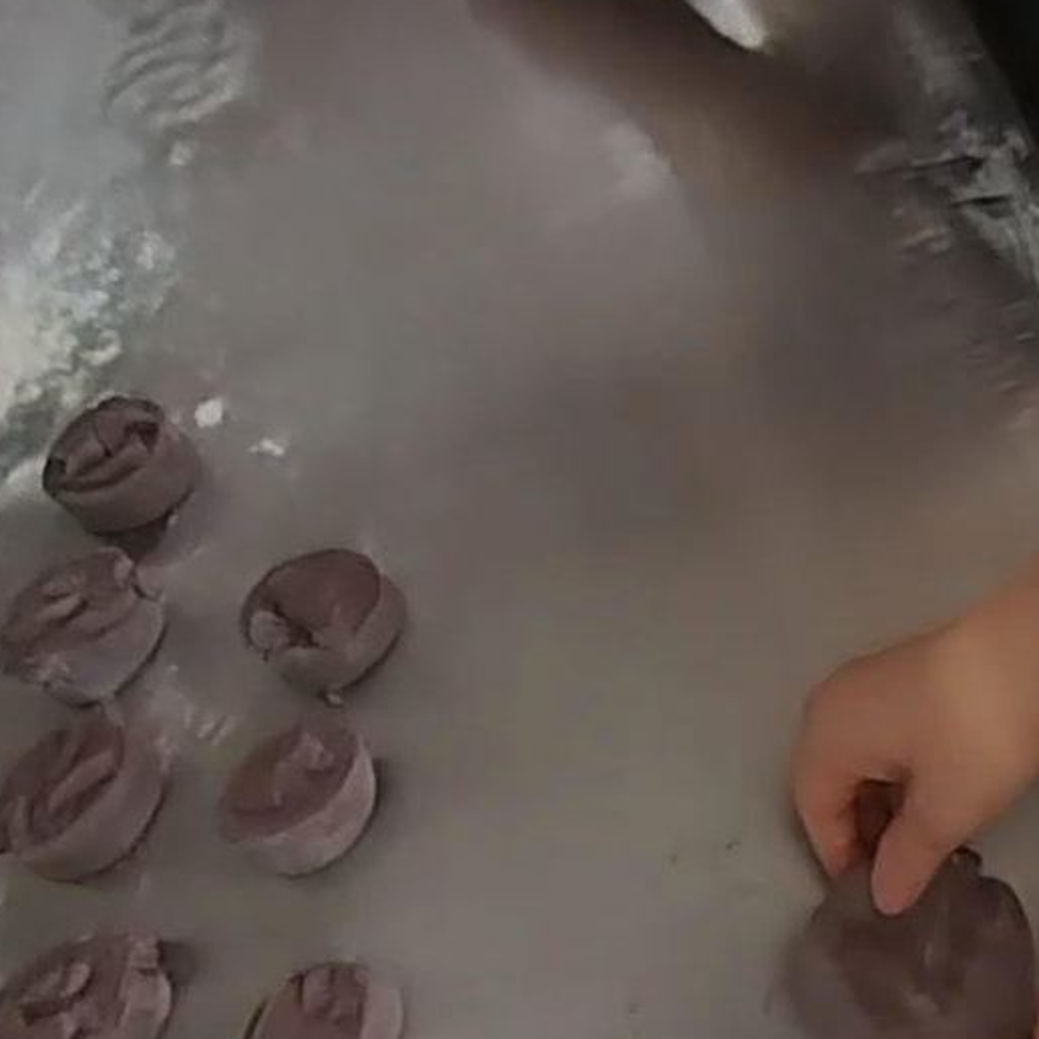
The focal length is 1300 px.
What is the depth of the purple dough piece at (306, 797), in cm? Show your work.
Endpoints: (219, 799), (377, 799)
Real span: about 5.6 cm
Apparent span = 377 - 219 = 158 px
Depth = focal length * real span / apparent span = 1300 * 5.6 / 158 = 46.1 cm
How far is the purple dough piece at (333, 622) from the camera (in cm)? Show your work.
Endpoints: (272, 667), (376, 564)
Real span: about 5.5 cm
Apparent span = sqrt((376 - 272)^2 + (667 - 564)^2) = 146 px
Depth = focal length * real span / apparent span = 1300 * 5.5 / 146 = 49.0 cm
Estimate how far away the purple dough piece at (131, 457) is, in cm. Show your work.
Endpoints: (170, 418), (72, 517)
Real span: about 5.5 cm
Apparent span = sqrt((170 - 72)^2 + (517 - 418)^2) = 139 px
Depth = focal length * real span / apparent span = 1300 * 5.5 / 139 = 51.4 cm
